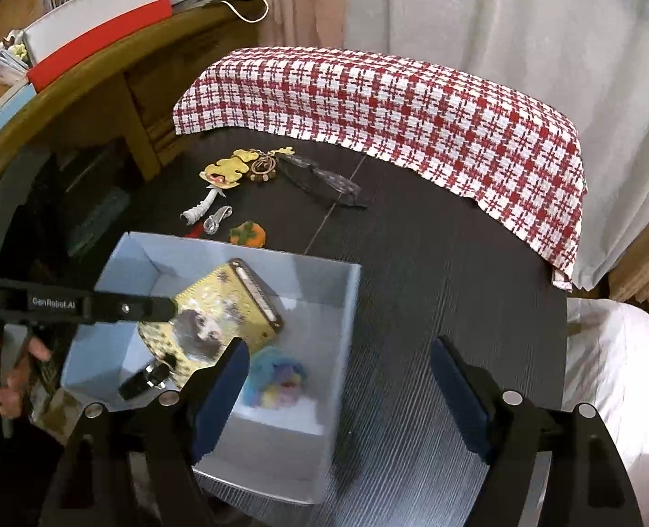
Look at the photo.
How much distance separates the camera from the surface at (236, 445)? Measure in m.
0.188 m
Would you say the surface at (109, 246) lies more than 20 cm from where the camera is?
yes
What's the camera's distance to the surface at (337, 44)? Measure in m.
0.652 m
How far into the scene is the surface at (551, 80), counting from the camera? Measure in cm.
46.9 cm
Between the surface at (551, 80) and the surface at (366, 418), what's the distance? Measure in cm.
88.8 cm
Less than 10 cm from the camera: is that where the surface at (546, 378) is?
no
